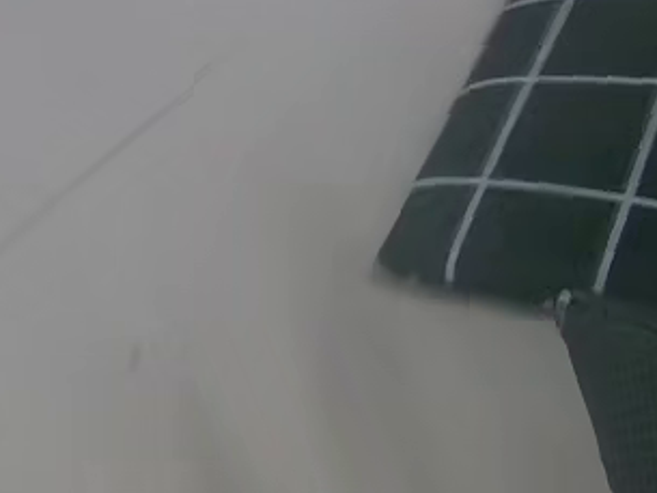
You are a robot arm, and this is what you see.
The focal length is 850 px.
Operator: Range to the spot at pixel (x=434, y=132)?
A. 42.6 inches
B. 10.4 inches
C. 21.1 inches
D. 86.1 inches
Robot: B
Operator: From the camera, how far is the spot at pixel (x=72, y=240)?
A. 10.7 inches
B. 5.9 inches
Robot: A
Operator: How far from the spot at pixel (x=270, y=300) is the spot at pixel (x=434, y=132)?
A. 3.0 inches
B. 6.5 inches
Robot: A
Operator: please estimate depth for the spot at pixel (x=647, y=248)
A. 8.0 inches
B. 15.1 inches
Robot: A
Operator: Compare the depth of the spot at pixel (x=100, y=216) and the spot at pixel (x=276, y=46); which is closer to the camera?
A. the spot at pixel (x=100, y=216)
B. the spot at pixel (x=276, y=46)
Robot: A
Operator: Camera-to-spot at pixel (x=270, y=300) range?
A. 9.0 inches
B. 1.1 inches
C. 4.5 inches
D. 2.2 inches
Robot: A
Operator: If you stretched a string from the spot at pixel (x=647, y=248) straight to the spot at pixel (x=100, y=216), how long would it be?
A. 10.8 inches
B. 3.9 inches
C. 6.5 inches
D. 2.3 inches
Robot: C
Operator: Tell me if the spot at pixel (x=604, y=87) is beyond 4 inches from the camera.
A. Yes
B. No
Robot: A
